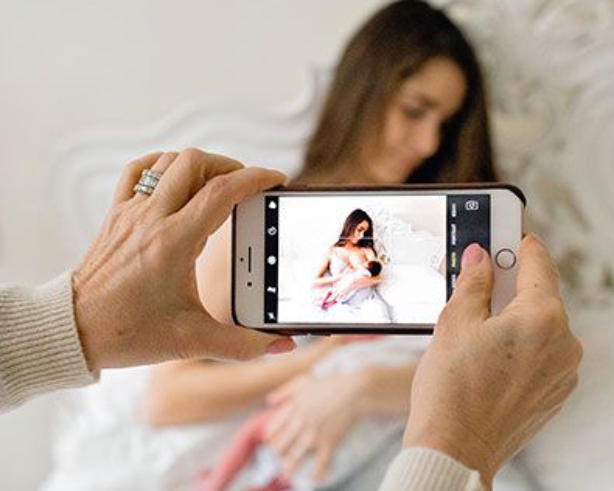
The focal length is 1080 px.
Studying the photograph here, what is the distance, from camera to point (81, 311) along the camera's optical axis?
2.12ft

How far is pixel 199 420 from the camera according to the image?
1136 mm

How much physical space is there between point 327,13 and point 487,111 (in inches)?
10.4

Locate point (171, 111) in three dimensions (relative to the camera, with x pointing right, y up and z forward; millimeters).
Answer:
(-173, 172, 1381)

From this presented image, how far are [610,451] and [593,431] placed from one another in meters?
0.03

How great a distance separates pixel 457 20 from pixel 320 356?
1.41ft

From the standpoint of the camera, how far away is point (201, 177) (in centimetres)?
67

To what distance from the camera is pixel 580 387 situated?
1.13 metres

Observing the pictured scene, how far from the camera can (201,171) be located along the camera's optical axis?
67 cm

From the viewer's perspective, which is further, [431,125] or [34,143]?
[34,143]

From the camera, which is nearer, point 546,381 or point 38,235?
point 546,381

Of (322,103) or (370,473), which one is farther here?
(322,103)

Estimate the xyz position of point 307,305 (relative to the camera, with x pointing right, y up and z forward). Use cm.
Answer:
(0, -4, 73)

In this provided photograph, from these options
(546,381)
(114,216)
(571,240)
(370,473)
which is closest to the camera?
(546,381)

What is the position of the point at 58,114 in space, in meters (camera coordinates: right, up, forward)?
(-0.32, 0.17, 1.38)

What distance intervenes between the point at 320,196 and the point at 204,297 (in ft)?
0.36

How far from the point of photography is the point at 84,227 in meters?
1.36

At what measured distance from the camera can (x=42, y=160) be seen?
1386 mm

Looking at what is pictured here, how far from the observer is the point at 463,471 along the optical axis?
1.68 feet

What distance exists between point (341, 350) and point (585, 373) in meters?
0.25

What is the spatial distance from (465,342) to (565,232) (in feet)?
2.48

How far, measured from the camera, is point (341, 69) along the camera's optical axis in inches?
48.5

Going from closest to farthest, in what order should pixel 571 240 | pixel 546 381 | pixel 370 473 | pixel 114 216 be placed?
pixel 546 381
pixel 114 216
pixel 370 473
pixel 571 240
